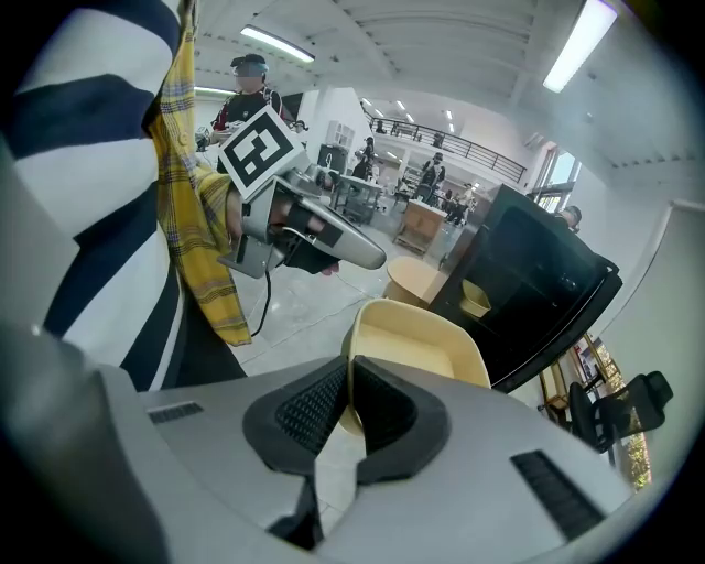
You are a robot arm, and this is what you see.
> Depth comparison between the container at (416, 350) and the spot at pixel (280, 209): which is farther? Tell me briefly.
The container at (416, 350), I'd say.
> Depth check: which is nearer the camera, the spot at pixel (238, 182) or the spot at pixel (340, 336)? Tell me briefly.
The spot at pixel (238, 182), by the look of it.
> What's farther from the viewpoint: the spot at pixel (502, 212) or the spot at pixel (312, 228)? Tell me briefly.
The spot at pixel (502, 212) lies farther out.
